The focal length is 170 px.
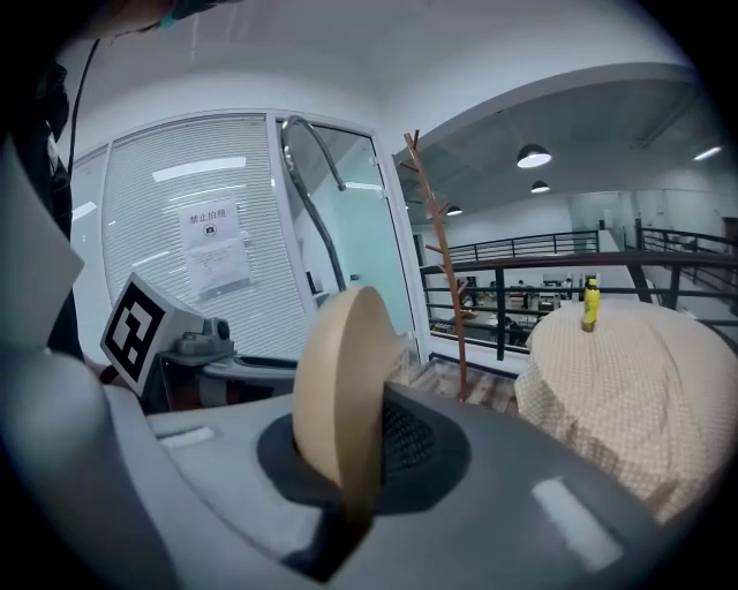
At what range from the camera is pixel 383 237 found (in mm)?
1696

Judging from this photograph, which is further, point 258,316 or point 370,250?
point 370,250

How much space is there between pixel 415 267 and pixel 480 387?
1243 millimetres

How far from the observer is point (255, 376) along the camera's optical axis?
3.80 inches

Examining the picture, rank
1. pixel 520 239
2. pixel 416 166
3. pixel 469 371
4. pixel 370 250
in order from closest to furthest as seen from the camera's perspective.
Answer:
pixel 416 166, pixel 469 371, pixel 370 250, pixel 520 239

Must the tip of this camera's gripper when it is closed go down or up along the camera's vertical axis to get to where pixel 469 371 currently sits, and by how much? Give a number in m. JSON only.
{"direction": "down", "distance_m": 0.694}

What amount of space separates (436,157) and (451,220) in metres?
3.560

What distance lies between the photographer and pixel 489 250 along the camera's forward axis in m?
6.119

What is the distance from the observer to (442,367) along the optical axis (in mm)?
1683

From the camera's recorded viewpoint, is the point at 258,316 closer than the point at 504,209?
Yes

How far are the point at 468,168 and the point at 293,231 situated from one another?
20.193ft

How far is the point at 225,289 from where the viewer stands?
784 millimetres

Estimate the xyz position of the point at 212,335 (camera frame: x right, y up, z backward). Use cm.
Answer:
(-13.5, -3.5, -11.7)

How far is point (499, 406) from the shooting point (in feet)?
3.308

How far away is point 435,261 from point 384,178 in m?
6.538

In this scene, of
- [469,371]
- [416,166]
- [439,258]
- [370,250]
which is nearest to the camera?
[416,166]

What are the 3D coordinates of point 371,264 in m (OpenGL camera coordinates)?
(0.023, 0.344, -1.940)

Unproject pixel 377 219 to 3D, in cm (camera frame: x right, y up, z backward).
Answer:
(7.9, 75.9, -166.6)

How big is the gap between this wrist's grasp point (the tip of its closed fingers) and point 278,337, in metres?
1.047

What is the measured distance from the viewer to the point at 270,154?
861mm

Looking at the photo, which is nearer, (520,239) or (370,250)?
(370,250)

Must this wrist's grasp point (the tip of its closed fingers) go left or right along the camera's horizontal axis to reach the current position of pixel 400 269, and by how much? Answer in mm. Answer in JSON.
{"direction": "right", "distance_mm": 305}

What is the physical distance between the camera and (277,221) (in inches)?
37.42

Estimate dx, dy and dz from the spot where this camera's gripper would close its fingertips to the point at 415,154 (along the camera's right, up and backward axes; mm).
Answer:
(223, 713, -570)

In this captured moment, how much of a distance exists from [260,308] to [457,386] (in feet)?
5.481

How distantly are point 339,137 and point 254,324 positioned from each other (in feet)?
5.604

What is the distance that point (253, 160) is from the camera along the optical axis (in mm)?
808
